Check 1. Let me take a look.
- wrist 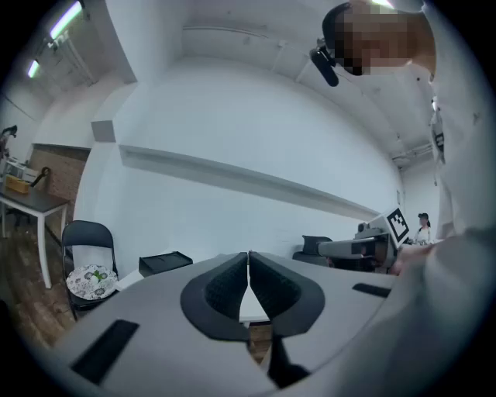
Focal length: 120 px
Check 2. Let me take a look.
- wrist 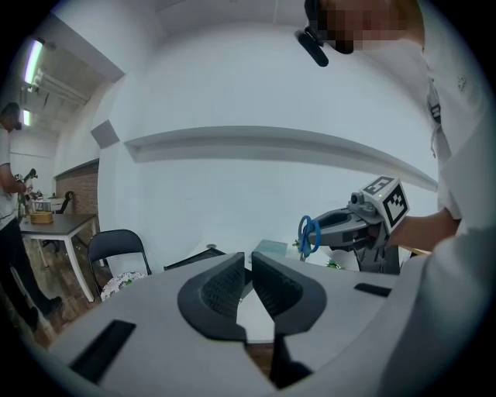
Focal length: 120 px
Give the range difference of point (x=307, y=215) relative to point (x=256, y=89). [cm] Approximately 19.7 centimeters
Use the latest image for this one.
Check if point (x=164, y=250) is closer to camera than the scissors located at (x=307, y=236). Nope
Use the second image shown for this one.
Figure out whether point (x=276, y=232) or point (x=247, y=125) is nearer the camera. Point (x=247, y=125)
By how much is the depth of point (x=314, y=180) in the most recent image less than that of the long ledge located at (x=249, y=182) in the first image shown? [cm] 26.3 centimeters
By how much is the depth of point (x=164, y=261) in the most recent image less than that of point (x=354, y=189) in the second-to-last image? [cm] 30.4 centimeters
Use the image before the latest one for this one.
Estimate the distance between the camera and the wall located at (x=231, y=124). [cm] Approximately 87.6 centimeters
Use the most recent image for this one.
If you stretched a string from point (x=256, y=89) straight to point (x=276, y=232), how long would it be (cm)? Approximately 94.9 centimeters
